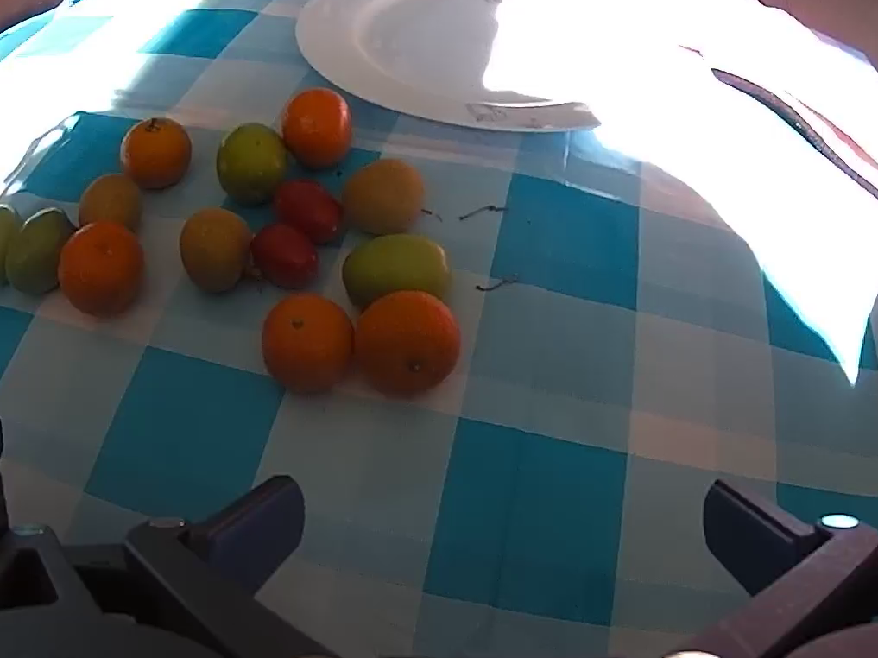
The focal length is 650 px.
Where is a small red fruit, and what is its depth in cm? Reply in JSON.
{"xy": [283, 253], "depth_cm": 21.0}
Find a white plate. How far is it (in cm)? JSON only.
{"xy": [407, 34], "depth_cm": 31.6}
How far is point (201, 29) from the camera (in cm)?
31.2
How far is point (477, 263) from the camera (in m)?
0.235
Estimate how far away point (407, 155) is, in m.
0.264
